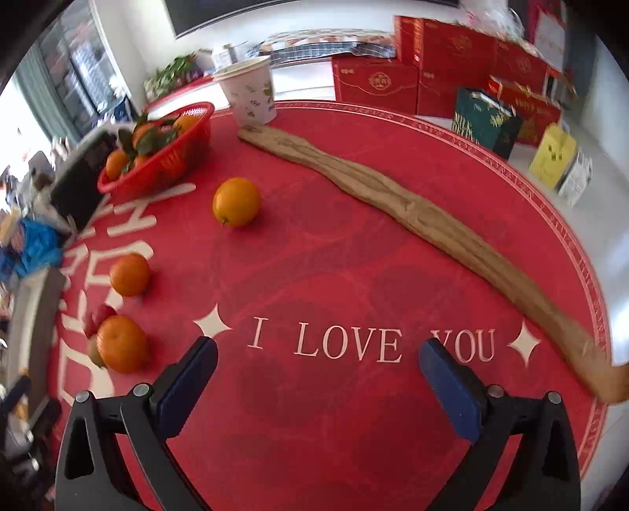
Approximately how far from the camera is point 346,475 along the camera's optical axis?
0.281 ft

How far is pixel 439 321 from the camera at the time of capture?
0.387ft

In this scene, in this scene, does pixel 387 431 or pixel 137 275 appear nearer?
pixel 387 431

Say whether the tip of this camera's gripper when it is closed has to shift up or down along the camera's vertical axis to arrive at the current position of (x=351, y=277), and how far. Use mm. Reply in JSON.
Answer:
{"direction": "up", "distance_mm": 32}

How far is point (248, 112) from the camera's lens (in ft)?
0.77

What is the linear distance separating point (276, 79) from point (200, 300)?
1.54 meters

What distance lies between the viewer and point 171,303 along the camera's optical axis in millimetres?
147

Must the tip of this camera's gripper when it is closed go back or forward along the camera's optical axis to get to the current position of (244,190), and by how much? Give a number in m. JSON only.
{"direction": "forward", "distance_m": 0.020}

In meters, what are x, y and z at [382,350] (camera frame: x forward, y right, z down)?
(0.116, 0.033, 0.042)

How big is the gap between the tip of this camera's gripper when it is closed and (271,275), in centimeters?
4.7

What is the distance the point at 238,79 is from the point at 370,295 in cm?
25.6

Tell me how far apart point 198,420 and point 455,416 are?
12.9 cm

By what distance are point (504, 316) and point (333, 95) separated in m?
1.51

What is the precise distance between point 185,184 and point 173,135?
5.6 centimetres

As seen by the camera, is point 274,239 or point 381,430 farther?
point 274,239

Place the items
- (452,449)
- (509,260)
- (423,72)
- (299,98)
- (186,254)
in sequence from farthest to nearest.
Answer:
(299,98), (423,72), (186,254), (509,260), (452,449)

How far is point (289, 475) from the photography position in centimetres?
8.8

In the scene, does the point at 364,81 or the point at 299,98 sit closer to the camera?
the point at 364,81

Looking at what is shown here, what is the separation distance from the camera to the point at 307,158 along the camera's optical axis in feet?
0.62

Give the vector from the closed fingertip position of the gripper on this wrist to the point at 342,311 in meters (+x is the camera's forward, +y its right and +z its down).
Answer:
(0.000, 0.013, -0.014)

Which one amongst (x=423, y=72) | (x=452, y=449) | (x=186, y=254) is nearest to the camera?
(x=452, y=449)

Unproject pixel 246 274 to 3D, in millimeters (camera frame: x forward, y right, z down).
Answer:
(150, -45, 4)

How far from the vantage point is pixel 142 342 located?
0.12 metres

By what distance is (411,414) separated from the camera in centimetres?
9.7

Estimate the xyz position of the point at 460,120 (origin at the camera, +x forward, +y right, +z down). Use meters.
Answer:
(0.821, 0.662, -0.685)

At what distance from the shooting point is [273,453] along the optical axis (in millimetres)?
95
